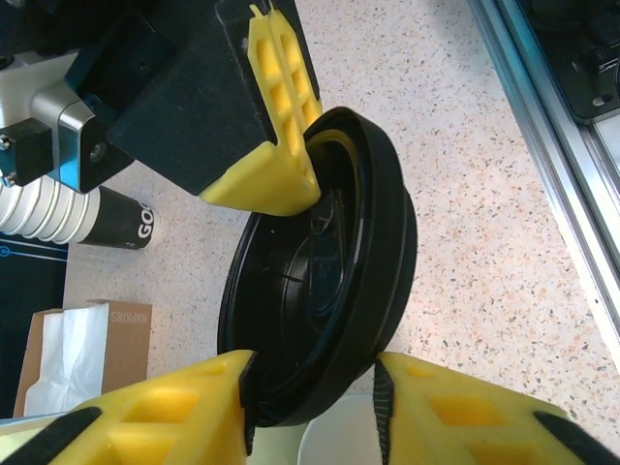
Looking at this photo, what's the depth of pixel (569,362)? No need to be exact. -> 24 centimeters
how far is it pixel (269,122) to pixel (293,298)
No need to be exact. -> 6 centimeters
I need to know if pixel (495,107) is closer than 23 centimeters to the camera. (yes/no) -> no
